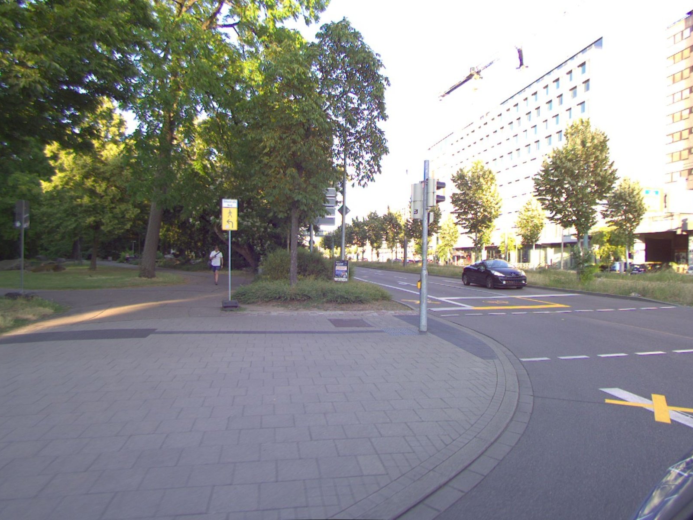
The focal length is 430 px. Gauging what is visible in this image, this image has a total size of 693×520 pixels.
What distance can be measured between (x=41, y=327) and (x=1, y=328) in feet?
2.96

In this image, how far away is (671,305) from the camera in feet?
41.9

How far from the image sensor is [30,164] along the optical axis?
3806 centimetres

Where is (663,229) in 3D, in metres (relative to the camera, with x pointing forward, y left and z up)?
(55.27, -40.17, 3.67)

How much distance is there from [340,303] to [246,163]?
41.1 feet

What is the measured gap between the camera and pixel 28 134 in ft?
30.7

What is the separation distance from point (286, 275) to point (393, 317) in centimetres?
706

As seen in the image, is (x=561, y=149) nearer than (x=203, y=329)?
No

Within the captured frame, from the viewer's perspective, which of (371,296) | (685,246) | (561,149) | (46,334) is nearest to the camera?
(46,334)

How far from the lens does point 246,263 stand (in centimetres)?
3820

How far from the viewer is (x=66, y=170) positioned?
30514 mm

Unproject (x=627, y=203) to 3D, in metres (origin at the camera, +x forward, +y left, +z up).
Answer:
(34.70, -22.41, 4.31)

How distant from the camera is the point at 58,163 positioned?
30.5m

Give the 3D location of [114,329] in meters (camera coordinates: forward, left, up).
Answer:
(8.12, 4.43, -1.29)

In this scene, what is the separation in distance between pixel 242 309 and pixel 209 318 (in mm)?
1850

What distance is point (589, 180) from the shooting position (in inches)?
729

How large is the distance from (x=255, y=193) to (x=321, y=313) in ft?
18.3

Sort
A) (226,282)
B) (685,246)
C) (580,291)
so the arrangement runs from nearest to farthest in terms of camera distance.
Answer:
(580,291) < (226,282) < (685,246)

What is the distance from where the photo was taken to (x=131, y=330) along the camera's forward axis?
803 centimetres

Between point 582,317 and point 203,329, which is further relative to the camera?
point 582,317

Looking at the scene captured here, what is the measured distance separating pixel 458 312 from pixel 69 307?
34.9 ft

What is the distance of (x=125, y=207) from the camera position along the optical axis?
1243 inches

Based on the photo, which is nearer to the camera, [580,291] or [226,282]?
[580,291]
